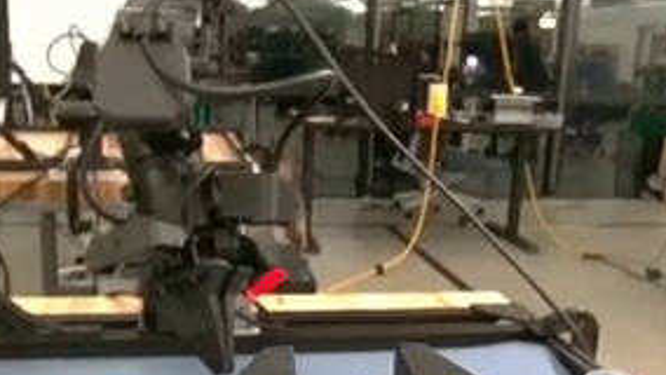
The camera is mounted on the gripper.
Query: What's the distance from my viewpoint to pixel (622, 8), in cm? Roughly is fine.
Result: 526 cm
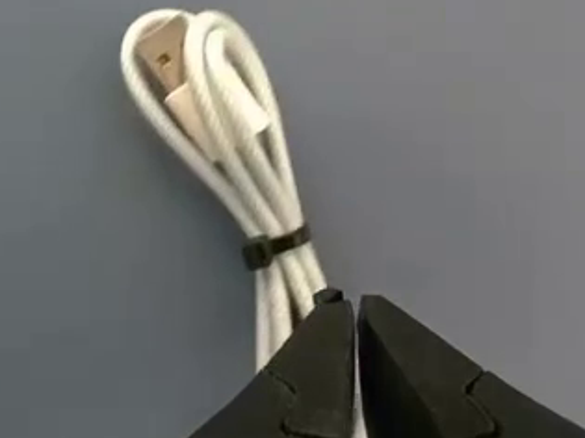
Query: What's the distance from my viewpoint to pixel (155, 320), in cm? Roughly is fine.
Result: 17 cm
